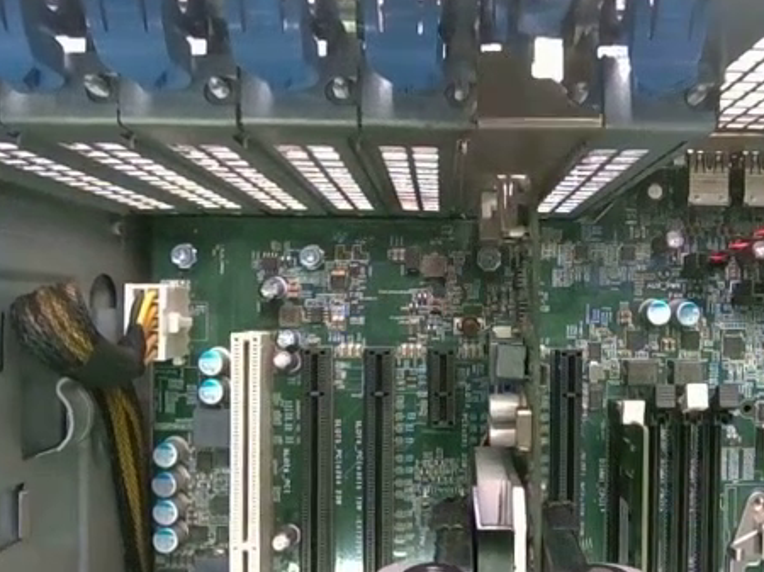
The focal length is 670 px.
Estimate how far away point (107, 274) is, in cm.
20.3
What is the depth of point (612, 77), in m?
0.11
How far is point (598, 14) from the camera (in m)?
0.11
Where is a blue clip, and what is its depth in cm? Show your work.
Location: (133, 11)
Endpoints: (93, 40), (180, 26)
Size in pixels = √((180 - 93)² + (40 - 26)²) = 88 px
Actual size ≈ 1.3 cm
Depth = focal length · actual size / size in pixels = 670 · 1.3 / 88 = 9.9 cm
